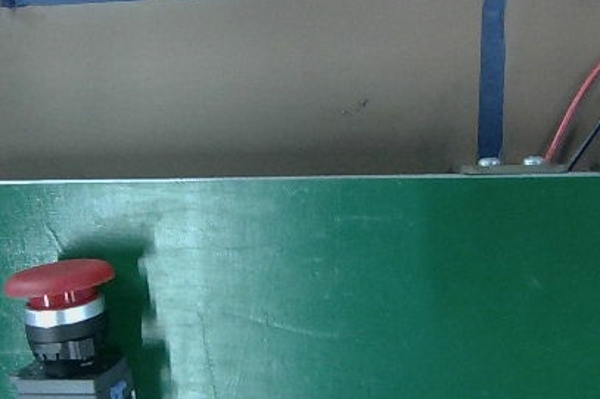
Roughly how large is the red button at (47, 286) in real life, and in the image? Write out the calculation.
Physical size ≈ 3.8 cm
Edge pixels: (10, 295), (114, 273)
Size in the image = √((114 - 10)² + (295 - 273)²) = 106 px
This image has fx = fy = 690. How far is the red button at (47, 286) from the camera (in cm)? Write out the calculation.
Distance = focal length × physical size / size in the image = 690 × 3.8 / 106 = 24.7 cm
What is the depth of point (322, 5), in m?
0.312
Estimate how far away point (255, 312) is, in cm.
25.8
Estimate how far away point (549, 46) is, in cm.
29.0
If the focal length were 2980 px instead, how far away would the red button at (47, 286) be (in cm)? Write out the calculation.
Distance = focal length × physical size / size in the image = 2980 × 3.8 / 106 = 106.8 cm
